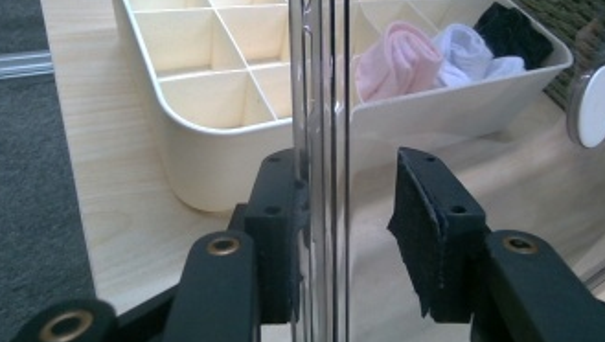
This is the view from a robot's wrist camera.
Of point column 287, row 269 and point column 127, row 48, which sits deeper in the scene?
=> point column 127, row 48
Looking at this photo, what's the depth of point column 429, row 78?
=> 23.3 centimetres
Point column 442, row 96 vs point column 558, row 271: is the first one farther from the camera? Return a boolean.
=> true
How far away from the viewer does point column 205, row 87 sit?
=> 22.5 centimetres
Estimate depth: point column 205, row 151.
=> 17.4 centimetres
